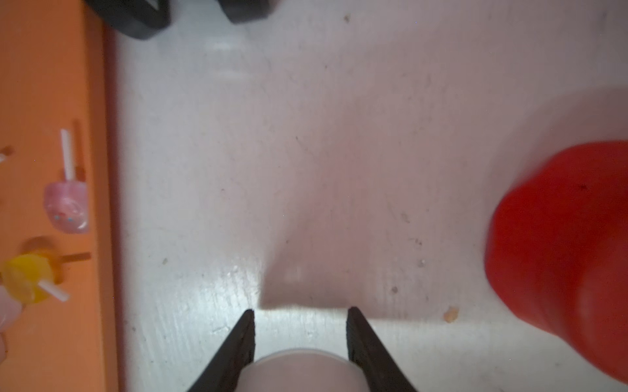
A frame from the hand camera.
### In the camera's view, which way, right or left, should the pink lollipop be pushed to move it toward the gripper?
Right.

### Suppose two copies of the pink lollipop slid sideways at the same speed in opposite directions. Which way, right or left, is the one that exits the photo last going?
Right.

